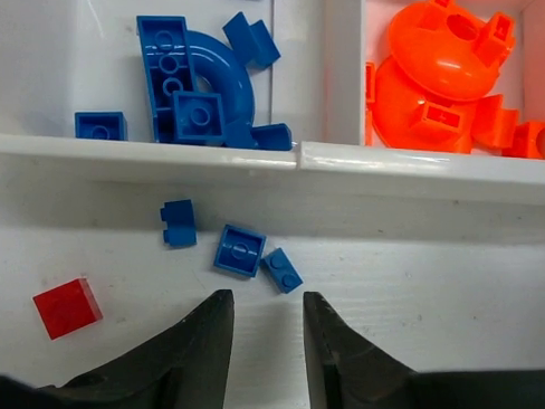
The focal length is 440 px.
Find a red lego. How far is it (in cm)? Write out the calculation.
Pixel: (68, 308)
Endpoints: (43, 318), (93, 296)
Apparent size = sqrt((93 - 43)**2 + (318 - 296)**2) = 55 px
Actual size ~ 1.8 cm
Depth = focal length * actual size / apparent size = 440 * 1.8 / 55 = 14.4 cm
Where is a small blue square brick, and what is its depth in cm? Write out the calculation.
Pixel: (239, 251)
Endpoints: (219, 245), (260, 257)
Apparent size = sqrt((260 - 219)**2 + (257 - 245)**2) = 43 px
Actual size ~ 1.5 cm
Depth = focal length * actual size / apparent size = 440 * 1.5 / 43 = 15.3 cm
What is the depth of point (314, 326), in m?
0.109
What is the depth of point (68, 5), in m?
0.151
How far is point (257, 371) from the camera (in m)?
0.163
